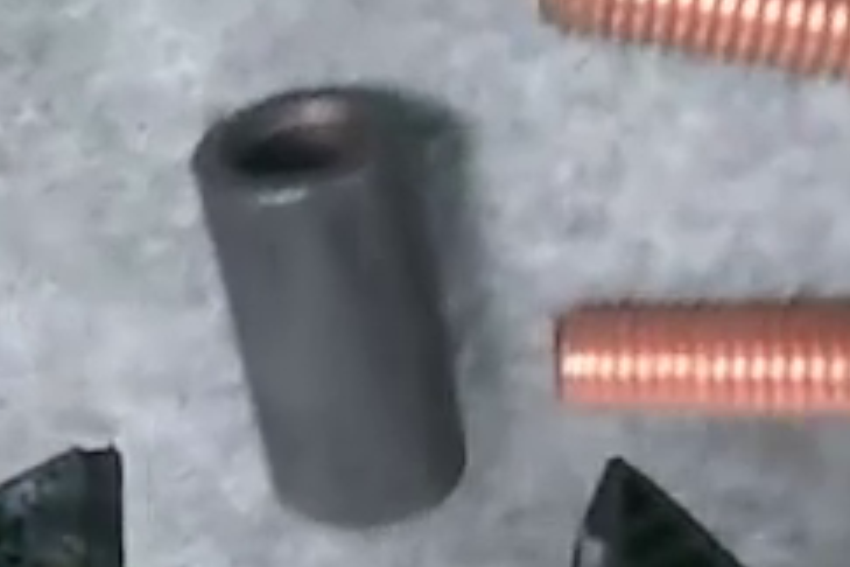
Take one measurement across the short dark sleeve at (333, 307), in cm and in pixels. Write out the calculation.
Physical size ≈ 1.9 cm
Edges: (228, 310), (445, 305)
Size in pixels = √((445 − 228)² + (310 − 305)²) = 217 px
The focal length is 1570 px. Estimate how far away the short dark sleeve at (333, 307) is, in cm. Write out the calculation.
Distance = focal length × physical size / size in pixels = 1570 × 1.9 / 217 = 13.7 cm
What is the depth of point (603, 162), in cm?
13.0
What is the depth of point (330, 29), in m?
0.129
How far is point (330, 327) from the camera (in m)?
0.134
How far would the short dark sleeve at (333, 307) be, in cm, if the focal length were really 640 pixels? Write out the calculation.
Distance = focal length × physical size / size in pixels = 640 × 1.9 / 217 = 5.6 cm
